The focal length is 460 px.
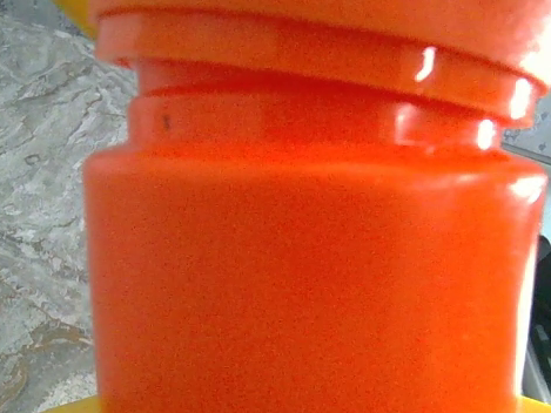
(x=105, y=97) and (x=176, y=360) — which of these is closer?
(x=176, y=360)

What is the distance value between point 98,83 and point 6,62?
0.092 m

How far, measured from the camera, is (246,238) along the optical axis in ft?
0.153

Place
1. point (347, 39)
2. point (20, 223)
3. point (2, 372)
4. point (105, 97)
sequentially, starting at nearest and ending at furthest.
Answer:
point (347, 39), point (2, 372), point (20, 223), point (105, 97)

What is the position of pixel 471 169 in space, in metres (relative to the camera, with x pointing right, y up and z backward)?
(0.021, 0.004, -0.048)

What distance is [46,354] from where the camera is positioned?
293mm

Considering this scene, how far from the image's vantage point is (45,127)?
0.446 metres

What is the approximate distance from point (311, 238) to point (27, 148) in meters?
0.439

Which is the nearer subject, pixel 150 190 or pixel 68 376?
pixel 150 190

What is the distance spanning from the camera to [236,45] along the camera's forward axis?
4.8 cm

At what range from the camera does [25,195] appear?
38.1cm

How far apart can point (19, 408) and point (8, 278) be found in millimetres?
96

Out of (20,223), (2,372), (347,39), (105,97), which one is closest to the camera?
(347,39)

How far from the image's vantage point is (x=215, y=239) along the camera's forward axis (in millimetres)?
47

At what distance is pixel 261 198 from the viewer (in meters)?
0.046

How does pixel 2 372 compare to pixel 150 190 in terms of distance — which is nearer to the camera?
pixel 150 190

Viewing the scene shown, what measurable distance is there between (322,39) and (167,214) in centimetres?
2.4

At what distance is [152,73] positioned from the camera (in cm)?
5.3

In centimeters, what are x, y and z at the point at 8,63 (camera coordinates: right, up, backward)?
(-28.0, 15.0, -50.1)

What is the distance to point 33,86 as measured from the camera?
19.08 inches

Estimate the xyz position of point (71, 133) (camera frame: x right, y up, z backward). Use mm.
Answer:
(-194, 70, -450)

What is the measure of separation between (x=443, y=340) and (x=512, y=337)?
0.034 feet
